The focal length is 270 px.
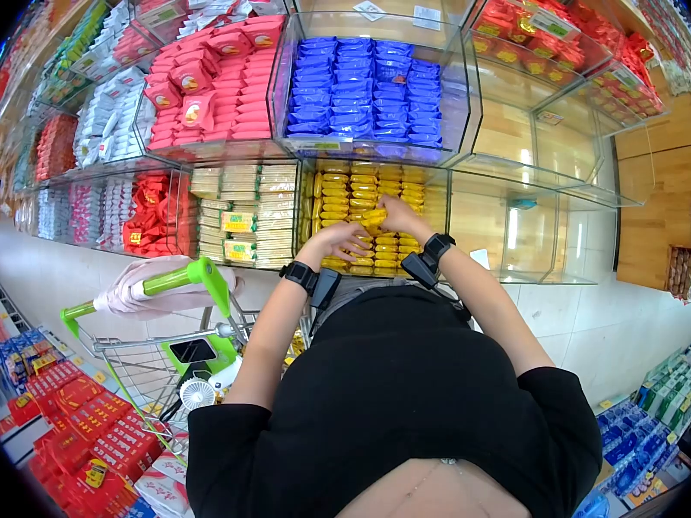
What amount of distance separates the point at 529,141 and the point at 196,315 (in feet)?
6.235

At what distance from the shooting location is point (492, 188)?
2.283ft

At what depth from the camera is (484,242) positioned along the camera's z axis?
28.68 inches

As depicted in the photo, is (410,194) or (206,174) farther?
(410,194)

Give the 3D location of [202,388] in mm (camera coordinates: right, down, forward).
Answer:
(-334, 304, 500)

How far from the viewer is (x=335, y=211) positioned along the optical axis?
63.1 cm

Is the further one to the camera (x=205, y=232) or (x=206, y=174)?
(x=205, y=232)

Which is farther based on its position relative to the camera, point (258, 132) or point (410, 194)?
point (410, 194)

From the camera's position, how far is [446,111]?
43.9 cm

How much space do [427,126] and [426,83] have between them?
0.099m

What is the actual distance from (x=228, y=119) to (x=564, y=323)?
1920 millimetres

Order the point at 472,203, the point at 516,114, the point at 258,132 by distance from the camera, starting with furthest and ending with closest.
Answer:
the point at 472,203
the point at 516,114
the point at 258,132

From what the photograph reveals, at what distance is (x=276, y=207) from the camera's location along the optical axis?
0.547 meters

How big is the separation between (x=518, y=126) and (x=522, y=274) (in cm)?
45.1

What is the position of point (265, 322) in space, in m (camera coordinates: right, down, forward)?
(-0.117, 0.093, 0.368)

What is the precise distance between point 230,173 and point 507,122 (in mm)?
707

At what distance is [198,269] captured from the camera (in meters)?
0.323

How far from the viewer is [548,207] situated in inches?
27.60

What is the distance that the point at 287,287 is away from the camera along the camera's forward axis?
0.407m

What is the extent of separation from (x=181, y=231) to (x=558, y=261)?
116.4 centimetres

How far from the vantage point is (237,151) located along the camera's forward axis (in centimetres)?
51.9

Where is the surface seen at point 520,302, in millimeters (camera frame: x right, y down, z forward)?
(983, 262, 1252)

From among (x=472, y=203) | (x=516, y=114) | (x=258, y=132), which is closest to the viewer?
(x=258, y=132)
